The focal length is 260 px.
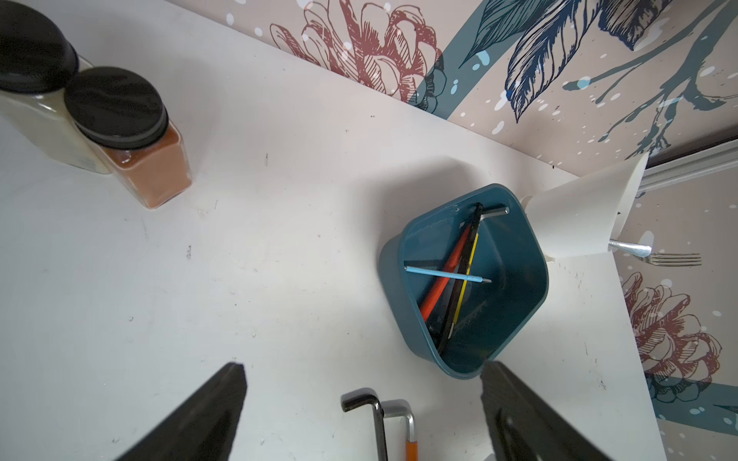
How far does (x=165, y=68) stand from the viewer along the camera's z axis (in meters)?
0.261

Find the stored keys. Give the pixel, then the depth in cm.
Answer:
(442, 275), 33.8 cm

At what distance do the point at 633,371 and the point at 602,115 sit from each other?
1.660 ft

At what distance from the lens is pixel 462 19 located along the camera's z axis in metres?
0.325

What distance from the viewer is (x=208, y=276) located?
9.23 inches

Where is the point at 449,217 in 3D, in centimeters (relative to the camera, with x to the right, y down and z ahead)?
(12.9, -1.2, 39.3)

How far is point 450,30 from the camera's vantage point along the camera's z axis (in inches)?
13.27

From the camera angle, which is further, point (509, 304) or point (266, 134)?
point (509, 304)

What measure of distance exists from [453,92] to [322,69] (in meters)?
0.213

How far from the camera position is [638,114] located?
505mm

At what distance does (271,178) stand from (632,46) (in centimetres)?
53.5

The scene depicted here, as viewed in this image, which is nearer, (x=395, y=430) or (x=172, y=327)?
(x=172, y=327)

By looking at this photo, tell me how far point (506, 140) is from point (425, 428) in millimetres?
505

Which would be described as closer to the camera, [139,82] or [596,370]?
[139,82]

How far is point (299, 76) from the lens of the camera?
334 millimetres

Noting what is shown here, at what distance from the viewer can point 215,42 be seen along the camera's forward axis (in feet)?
0.962

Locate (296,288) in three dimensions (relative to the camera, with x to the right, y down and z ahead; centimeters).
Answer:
(-7.1, 6.1, 26.8)

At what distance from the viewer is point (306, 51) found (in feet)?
1.117
